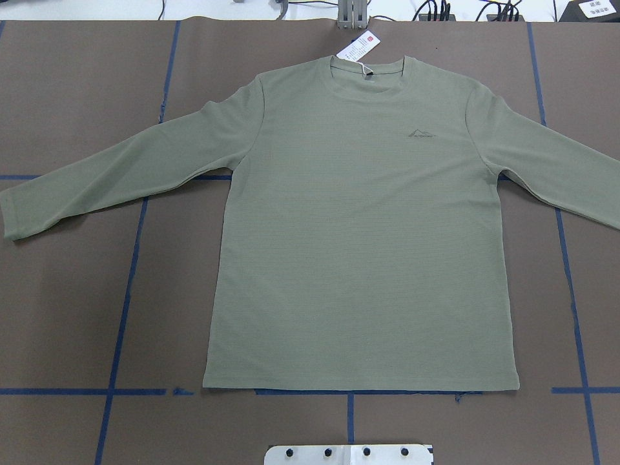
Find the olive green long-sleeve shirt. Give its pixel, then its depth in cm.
(361, 246), 85.0 cm
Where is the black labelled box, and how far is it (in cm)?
(575, 11), 111.2 cm
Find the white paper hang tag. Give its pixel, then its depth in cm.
(363, 43), 101.9 cm
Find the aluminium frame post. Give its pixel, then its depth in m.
(352, 13), 0.990 m
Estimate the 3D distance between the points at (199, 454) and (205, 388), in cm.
10.0
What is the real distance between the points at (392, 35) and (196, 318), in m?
0.740
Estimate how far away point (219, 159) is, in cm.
88.8
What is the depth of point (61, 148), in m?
0.914
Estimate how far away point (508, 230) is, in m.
0.861
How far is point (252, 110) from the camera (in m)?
0.945
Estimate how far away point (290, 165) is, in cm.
90.3
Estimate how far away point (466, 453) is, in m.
0.727
